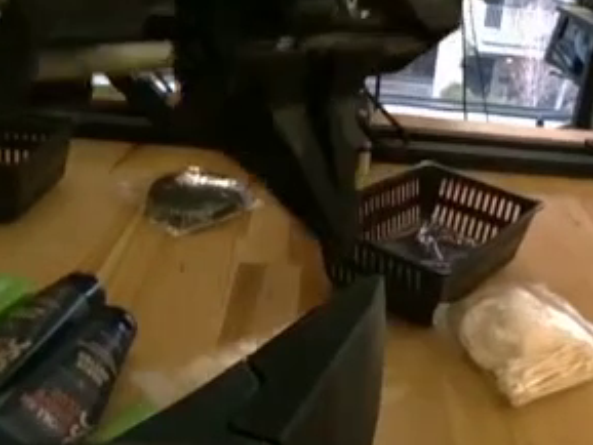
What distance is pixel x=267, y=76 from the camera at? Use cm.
23.6 centimetres
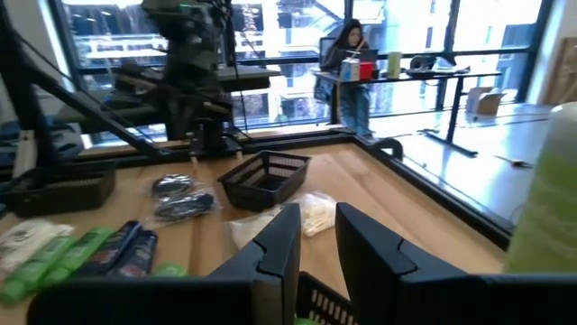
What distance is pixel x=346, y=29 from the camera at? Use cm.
253.1 centimetres
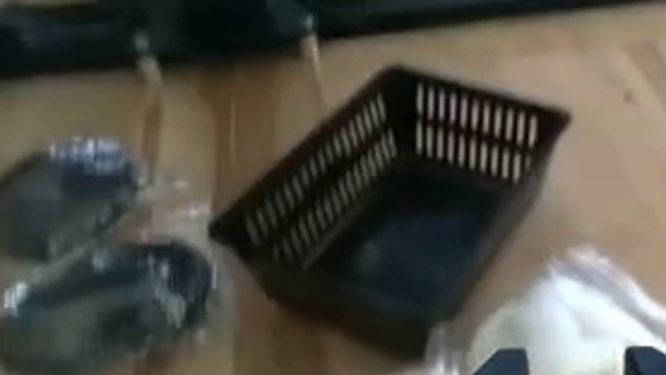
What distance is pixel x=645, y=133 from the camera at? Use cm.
45.0 centimetres
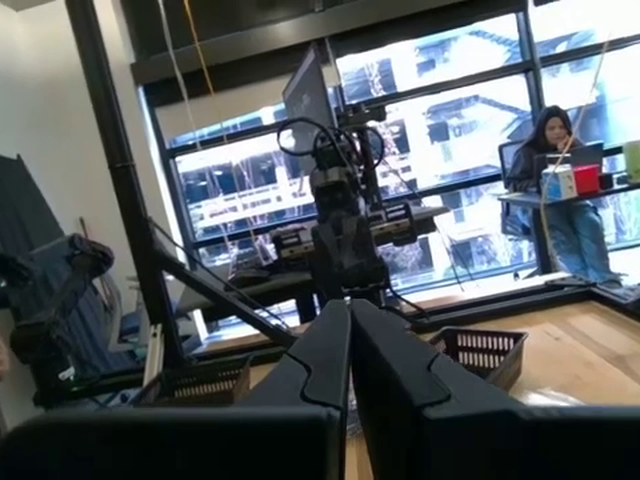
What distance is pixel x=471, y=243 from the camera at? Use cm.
344.9 centimetres
